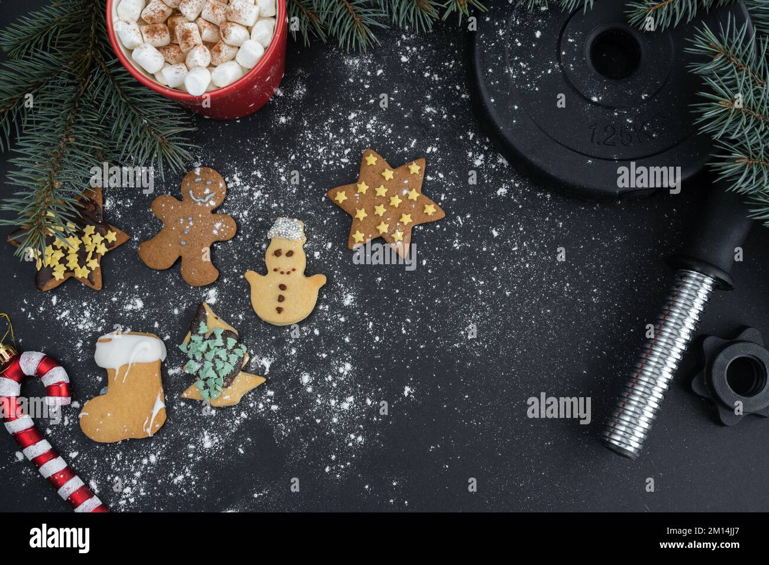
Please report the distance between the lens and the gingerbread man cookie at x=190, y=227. It's about 0.466 metres away.
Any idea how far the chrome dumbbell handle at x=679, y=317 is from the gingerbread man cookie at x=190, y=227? It comes to 0.291 metres.
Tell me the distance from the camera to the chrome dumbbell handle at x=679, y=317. Maybe 0.437 metres.
